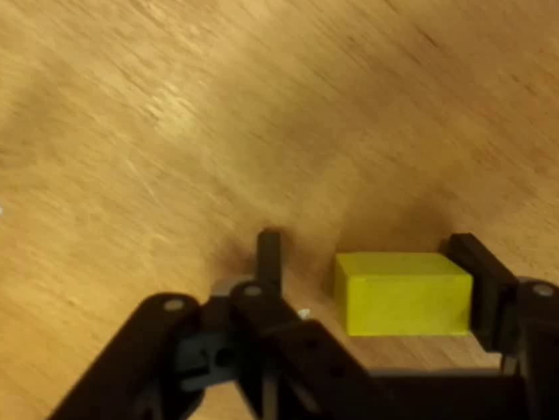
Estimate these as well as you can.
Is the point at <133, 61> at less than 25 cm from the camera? yes
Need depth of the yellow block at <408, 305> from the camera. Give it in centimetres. around 14.5 cm
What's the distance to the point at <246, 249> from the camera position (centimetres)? around 16.7 cm
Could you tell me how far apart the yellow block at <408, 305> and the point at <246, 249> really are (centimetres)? around 5.6 cm
